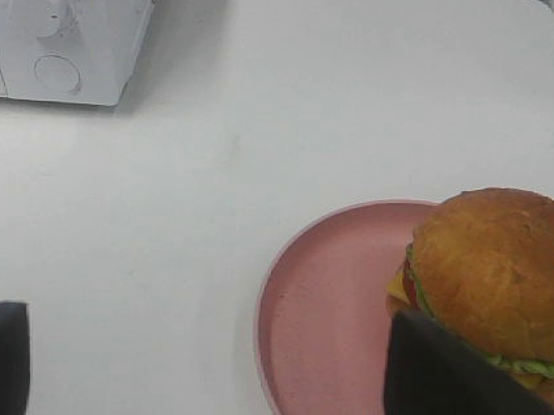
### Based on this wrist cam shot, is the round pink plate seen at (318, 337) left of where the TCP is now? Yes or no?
no

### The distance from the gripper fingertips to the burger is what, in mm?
around 218 millimeters

